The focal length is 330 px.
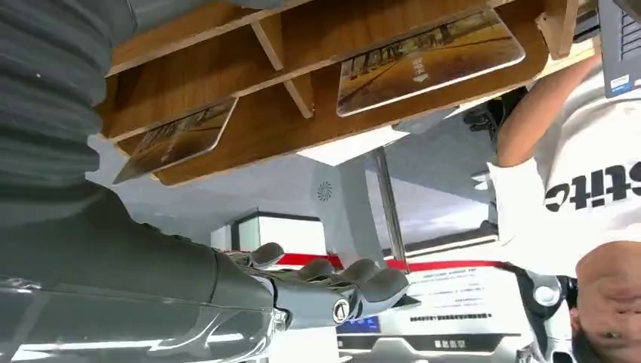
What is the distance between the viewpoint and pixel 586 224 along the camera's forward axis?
73.1 cm

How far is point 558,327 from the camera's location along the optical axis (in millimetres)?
1398

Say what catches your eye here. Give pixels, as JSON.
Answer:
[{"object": "rack", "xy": [227, 84]}]

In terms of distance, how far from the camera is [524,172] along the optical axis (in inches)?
29.83

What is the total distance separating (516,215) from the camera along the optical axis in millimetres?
797

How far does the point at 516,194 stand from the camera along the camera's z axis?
2.569 feet

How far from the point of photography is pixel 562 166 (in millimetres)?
748

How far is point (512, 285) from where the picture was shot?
6357 millimetres
